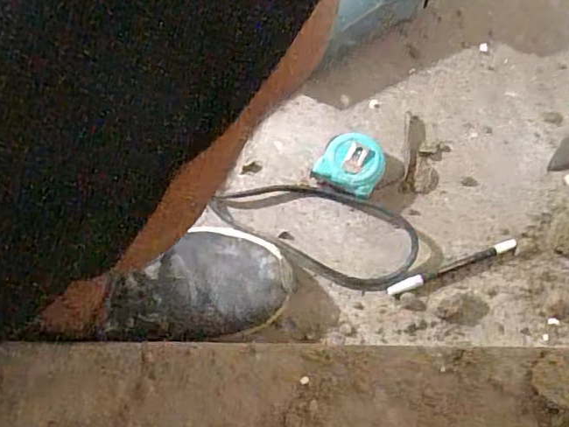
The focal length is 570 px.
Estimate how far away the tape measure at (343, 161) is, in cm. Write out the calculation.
Edges: (323, 151), (383, 175)
Physical size ≈ 7.1 cm
Size in pixels = √((383 - 323)² + (175 - 151)²) = 65 px
Depth = focal length · physical size / size in pixels = 570 · 7.1 / 65 = 62.3 cm
